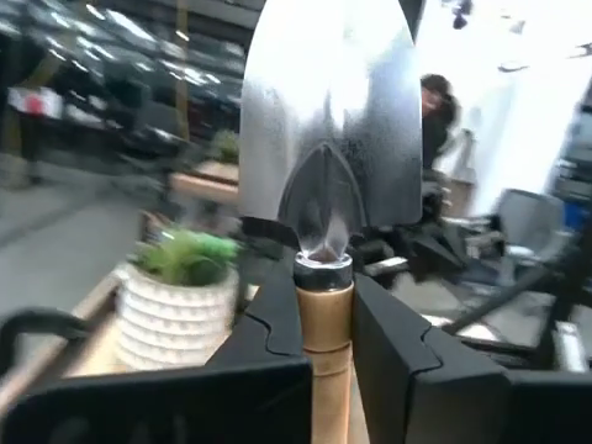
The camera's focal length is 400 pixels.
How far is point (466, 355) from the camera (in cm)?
6.3
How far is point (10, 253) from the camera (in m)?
2.63
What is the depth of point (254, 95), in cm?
10.0
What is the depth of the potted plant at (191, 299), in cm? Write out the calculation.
Physical size ~ 13.1 cm
Edge pixels: (119, 299), (234, 300)
Apparent size = sqrt((234 - 119)**2 + (300 - 299)**2) = 115 px
Distance from the camera = focal length * physical size / apparent size = 400 * 13.1 / 115 = 45.6 cm
